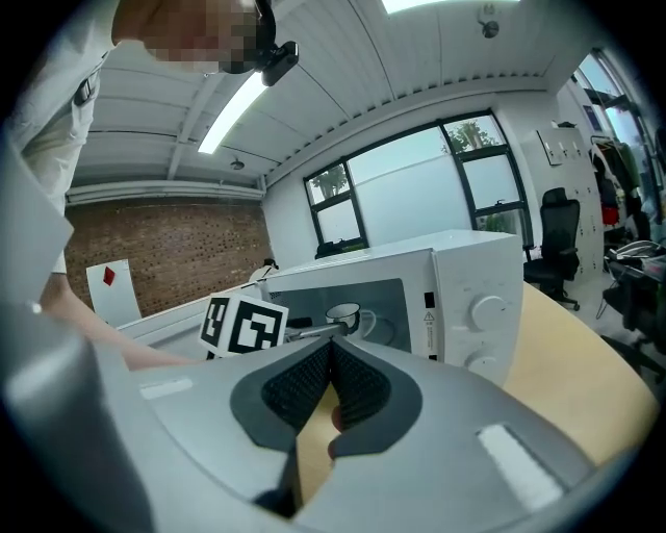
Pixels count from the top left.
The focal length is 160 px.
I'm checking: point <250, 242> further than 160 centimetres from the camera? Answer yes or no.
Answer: Yes
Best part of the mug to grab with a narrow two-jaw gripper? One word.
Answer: Handle
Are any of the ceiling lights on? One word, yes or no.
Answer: Yes
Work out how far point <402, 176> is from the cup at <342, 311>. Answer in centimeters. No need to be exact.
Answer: Approximately 248 centimetres
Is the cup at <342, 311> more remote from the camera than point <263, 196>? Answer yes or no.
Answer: No
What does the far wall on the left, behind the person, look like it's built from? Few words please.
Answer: Reddish-brown brick
